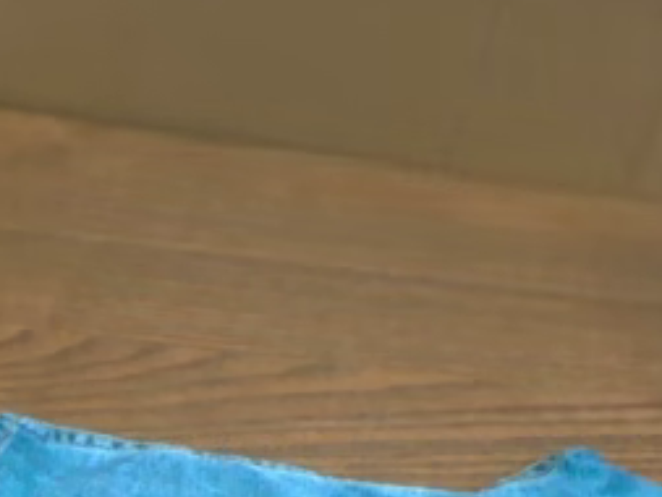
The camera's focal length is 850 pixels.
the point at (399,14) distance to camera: 587 mm.
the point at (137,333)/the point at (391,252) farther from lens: The point at (391,252).
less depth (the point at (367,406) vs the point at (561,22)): The point at (367,406).
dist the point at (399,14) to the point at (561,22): 113 mm.
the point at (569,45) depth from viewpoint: 616 mm.
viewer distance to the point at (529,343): 471 mm.
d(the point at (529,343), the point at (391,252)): 101 mm.
